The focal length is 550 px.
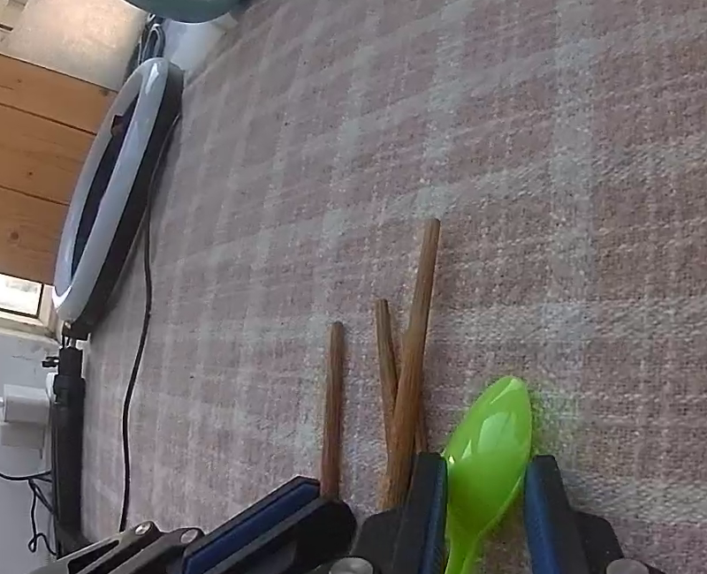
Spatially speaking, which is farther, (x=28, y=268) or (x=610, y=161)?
(x=28, y=268)

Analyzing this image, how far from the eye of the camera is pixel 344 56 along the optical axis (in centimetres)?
23.3

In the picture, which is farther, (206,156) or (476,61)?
(206,156)

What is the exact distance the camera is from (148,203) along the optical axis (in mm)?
387

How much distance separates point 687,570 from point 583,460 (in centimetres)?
3.6

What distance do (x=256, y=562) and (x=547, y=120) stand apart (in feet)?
0.50

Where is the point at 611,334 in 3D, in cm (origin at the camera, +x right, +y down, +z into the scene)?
(5.8, 1.0, 11.3)

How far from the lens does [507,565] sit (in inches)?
4.68

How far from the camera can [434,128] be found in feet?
0.57

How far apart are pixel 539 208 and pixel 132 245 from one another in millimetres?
344

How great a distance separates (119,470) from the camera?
1.161 ft

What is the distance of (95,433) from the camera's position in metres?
0.42

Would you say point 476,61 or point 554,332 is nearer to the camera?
point 554,332

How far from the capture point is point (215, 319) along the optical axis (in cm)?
26.5

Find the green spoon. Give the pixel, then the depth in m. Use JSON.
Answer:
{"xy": [494, 454], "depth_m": 0.113}

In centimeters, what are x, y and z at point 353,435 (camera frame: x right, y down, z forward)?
(-0.1, 4.8, 17.2)

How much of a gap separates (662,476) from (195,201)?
29.4 centimetres

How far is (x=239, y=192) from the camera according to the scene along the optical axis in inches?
10.89
